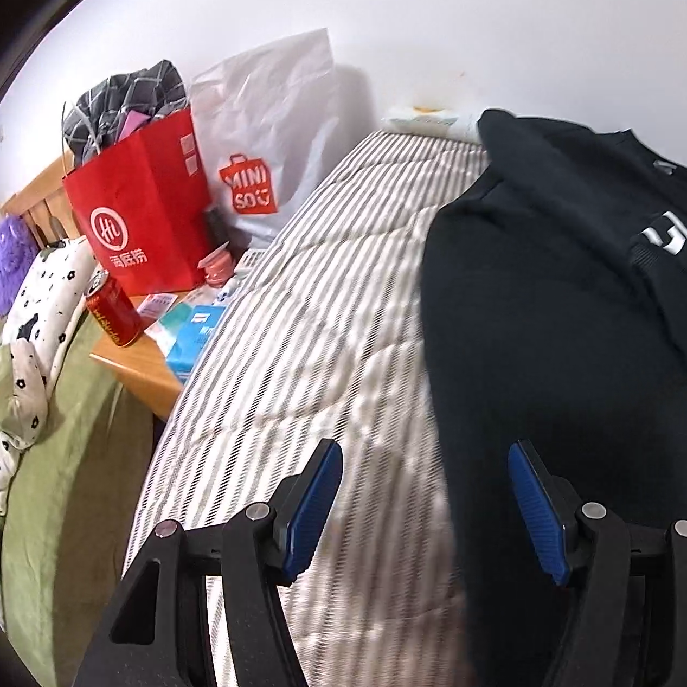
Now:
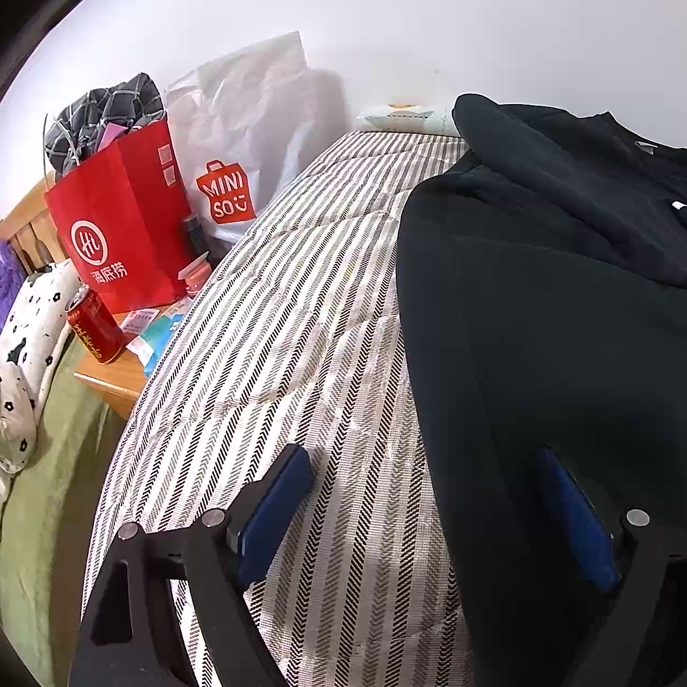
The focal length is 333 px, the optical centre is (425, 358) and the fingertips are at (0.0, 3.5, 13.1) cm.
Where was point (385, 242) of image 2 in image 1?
[409, 264]
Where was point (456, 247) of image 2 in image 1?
[474, 276]
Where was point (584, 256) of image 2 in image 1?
[589, 290]
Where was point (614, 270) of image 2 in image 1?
[615, 307]
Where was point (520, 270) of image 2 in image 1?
[530, 306]
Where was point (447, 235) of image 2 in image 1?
[465, 263]
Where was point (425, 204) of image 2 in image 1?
[447, 228]
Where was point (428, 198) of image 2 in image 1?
[450, 221]
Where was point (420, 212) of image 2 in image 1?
[442, 237]
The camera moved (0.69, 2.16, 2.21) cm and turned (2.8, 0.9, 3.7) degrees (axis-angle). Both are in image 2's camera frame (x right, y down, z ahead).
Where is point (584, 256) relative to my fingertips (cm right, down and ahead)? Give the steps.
Same point in image 1: (589, 290)
Lens distortion: too large to triangulate
Depth by eye ≈ 18.4 cm
Right of the camera ≈ 9.9 cm
Down from the camera ≈ -6.4 cm
Offset = (right, down, depth) − fingertips = (9.9, -6.4, 18.4) − (0.0, 3.5, 13.1) = (9.9, -9.9, 5.3) cm
Would the fingertips close on that exact spot? no
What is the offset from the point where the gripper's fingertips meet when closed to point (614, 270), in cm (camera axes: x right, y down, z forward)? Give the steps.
Same point in image 1: (615, 307)
Lens distortion: too large to triangulate
Depth by eye ≈ 16.8 cm
Right of the camera ≈ 11.0 cm
Down from the camera ≈ -5.2 cm
Offset = (right, down, depth) − fingertips = (11.0, -5.2, 16.8) − (0.0, 3.5, 13.1) = (11.0, -8.7, 3.7) cm
Would the fingertips close on that exact spot? no
